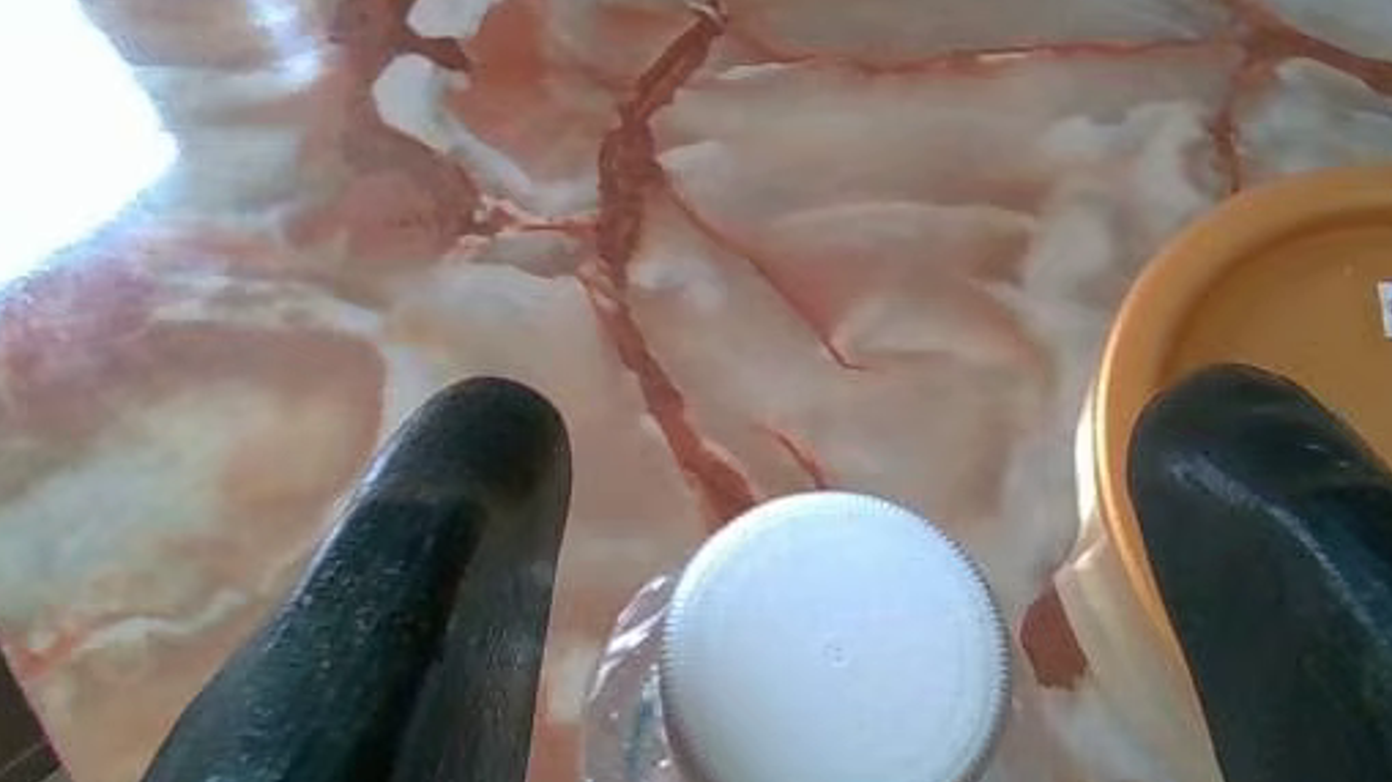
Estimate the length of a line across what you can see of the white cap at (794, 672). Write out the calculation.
True size: about 2.7 cm
Endpoints: (660, 672), (1007, 672)
Apparent size = 1007 - 660 = 347 px
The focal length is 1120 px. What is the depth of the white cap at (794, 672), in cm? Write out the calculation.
Depth = focal length * true size / apparent size = 1120 * 2.7 / 347 = 8.7 cm
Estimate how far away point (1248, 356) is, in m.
0.200
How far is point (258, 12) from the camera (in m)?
0.314
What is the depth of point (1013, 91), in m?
0.301
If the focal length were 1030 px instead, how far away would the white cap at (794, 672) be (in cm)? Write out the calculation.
Depth = focal length * true size / apparent size = 1030 * 2.7 / 347 = 8.0 cm
